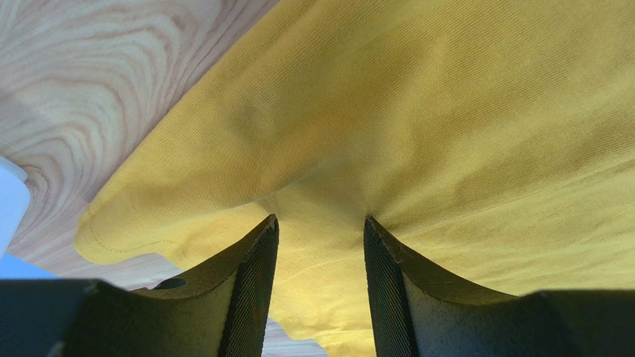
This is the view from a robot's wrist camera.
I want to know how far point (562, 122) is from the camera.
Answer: It's 3.9 inches away.
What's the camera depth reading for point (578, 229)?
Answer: 5.1 inches.
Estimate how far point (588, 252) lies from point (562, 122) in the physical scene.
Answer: 3.0 inches or so.
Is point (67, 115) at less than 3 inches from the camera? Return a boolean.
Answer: false
